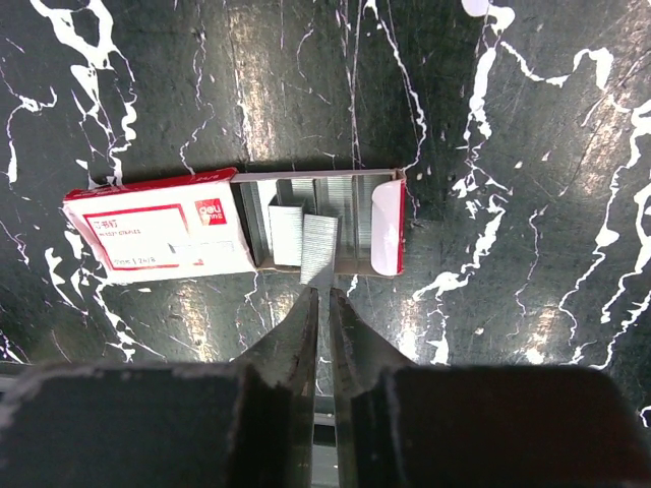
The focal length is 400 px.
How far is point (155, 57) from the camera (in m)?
0.13
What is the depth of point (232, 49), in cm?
12.4
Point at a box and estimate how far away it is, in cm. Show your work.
Location: (199, 224)
Edges: (233, 168), (235, 271)
Size in pixels = sqrt((235 - 233)**2 + (271 - 168)**2) = 103 px
Real size ~ 4.0 cm
Distance = focal length * real size / size in pixels = 400 * 4.0 / 103 = 15.5 cm
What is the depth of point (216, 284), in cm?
17.7
